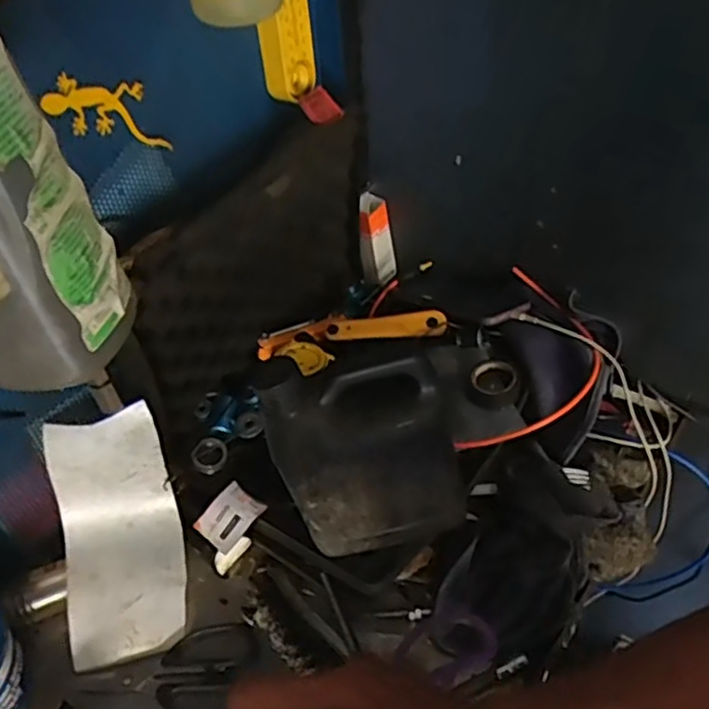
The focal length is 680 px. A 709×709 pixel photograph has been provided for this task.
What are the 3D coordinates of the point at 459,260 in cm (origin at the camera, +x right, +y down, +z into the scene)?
(12.5, -11.2, 80.5)

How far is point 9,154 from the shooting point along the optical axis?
0.198 m

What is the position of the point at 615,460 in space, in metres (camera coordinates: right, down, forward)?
(0.250, 0.102, 0.648)

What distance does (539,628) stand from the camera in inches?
21.94

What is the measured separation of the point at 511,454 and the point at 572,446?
61 millimetres

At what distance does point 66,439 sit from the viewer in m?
0.579

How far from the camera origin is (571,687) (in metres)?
0.335

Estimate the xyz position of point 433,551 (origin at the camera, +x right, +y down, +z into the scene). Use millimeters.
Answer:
(72, 181, 622)

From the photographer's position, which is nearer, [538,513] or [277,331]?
[538,513]

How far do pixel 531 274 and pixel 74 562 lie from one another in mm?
546

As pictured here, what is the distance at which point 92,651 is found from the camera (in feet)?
1.924

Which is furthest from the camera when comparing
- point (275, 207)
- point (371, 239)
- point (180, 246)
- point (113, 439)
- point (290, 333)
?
point (371, 239)

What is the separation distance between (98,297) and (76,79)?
0.336 metres

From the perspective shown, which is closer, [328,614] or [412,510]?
[412,510]

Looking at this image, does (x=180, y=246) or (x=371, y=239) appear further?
(x=371, y=239)

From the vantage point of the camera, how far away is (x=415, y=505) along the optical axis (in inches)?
20.80

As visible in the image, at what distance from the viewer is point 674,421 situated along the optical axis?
0.717m

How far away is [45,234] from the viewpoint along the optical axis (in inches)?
8.30

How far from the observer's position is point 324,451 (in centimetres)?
48.3

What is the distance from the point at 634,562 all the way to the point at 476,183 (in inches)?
15.92

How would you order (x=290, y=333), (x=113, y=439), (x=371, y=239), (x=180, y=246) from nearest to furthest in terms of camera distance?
(x=180, y=246) < (x=113, y=439) < (x=290, y=333) < (x=371, y=239)

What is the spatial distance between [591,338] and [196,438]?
41.7cm

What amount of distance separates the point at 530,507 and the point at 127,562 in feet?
1.213
